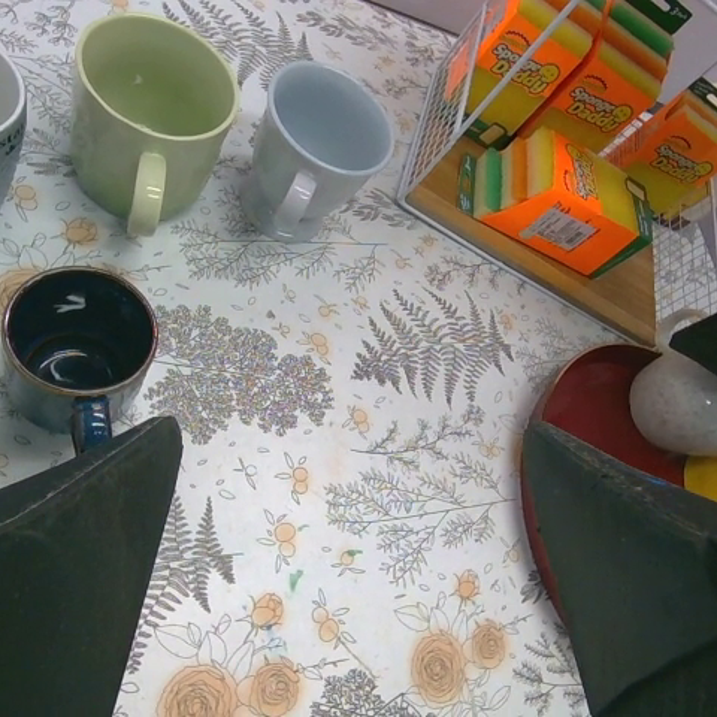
(1) distance left right from fingers to the handle seen at column 150, row 178?
Solution: left by 10.6 cm
(2) Distance from the jaw tips to the blue mug seen at column 79, row 329 along the approach axis?
Solution: 12.6 cm
(3) how far till the fingertips are even with the handle seen at column 150, row 178
Solution: 18.4 cm
(4) Give me the side offset to the blue mug seen at column 79, row 329, measured from the fingertips.
Solution: left by 14.4 cm
